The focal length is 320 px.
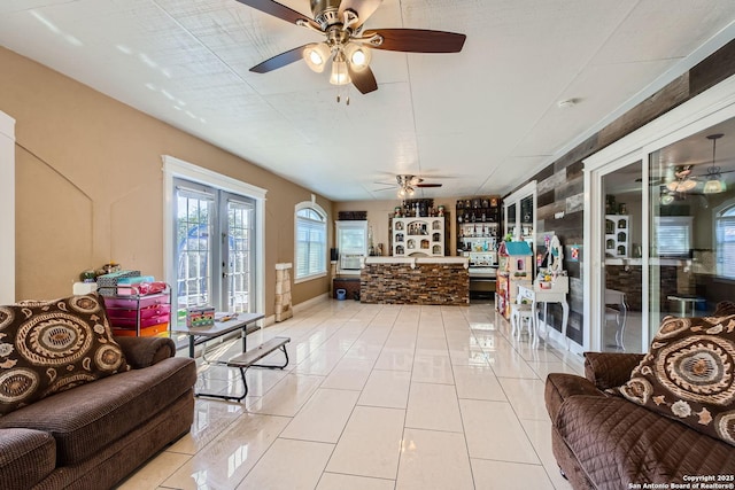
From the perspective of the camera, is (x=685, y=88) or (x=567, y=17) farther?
(x=685, y=88)

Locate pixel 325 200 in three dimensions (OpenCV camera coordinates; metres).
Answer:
(-1.08, -1.16, 8.18)

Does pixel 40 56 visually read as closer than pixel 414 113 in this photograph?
Yes

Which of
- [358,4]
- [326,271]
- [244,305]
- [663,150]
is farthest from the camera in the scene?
[326,271]

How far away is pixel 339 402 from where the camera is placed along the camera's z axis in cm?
266

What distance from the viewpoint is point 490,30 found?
74.7 inches

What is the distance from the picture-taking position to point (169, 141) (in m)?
3.35

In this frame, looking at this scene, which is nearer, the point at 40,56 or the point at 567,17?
the point at 567,17

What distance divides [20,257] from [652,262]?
15.6 feet

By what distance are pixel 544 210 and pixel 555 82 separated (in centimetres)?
289

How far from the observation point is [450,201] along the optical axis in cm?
823

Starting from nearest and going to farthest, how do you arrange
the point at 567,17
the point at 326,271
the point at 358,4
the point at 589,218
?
1. the point at 358,4
2. the point at 567,17
3. the point at 589,218
4. the point at 326,271

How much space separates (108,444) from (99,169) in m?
2.14

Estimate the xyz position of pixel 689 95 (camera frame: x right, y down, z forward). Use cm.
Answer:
(224, -104, 221)

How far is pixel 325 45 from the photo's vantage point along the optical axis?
1765mm

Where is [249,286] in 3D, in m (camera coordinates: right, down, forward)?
(-1.89, 0.66, 5.10)

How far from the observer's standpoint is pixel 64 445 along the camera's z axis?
143cm

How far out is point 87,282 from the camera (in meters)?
2.47

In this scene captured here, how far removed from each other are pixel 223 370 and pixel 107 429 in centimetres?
188

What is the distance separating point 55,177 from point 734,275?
466cm

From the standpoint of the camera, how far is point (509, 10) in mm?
1737

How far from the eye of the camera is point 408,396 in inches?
109

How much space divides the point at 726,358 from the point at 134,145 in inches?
171
